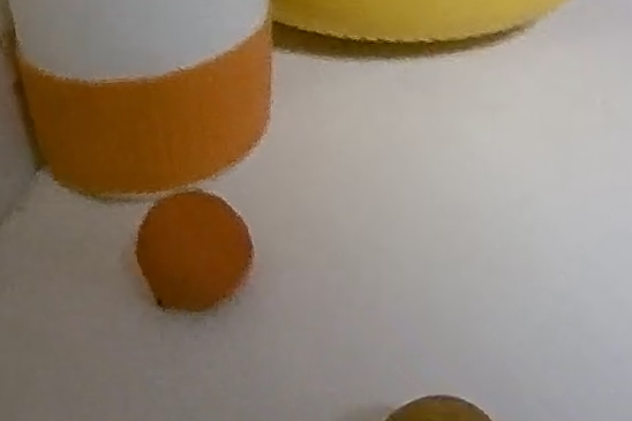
Input: With 12 o'clock as straight ahead, which is closer to the direction of the orange ball for a viewer at the camera looking where it looks: 3 o'clock or 9 o'clock?
Output: 9 o'clock
Input: To drop the orange ball out of the shot soonest, which way should the camera pan, right or left?
Output: Right
